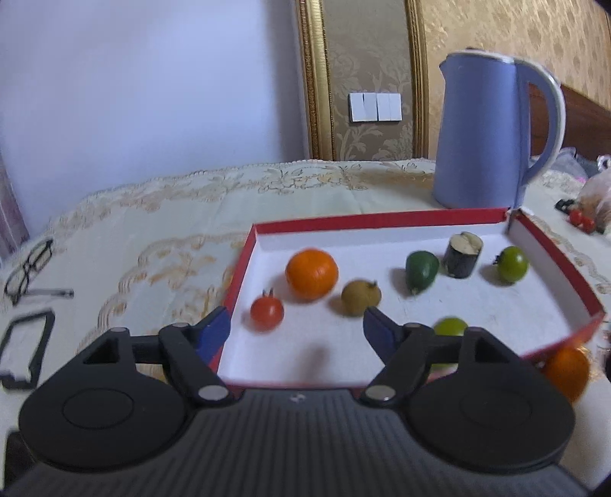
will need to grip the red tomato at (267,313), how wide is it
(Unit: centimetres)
2.9
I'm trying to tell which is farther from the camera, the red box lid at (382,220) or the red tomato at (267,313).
red box lid
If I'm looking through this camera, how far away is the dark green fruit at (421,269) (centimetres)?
22.2
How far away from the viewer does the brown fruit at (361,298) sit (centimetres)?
20.5
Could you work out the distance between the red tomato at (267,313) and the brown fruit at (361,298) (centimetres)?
7.1
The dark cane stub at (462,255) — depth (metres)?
0.225
